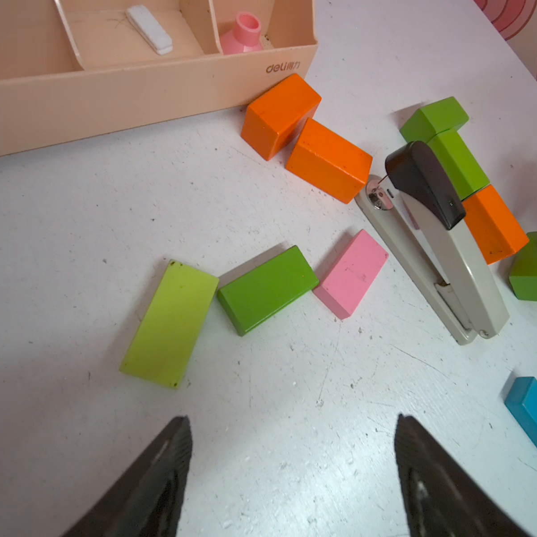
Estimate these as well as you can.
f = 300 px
<question>In the wrist camera image, what side-to-side and up-down translation aligns the tool tip with the organiser @ (92, 89)? In centimeters, please. Reply in plain English.</question>
<answer>You point straight at the organiser @ (92, 89) after moving 10.7 centimetres left and 9.4 centimetres up.</answer>
<question>In the direction the gripper is pointing, how far off is the organiser @ (92, 89)? In centimeters, please. Reply in plain English.</question>
<answer>Depth-wise, along the approach, the organiser @ (92, 89) lies in front of the fingers by 12.1 centimetres.</answer>
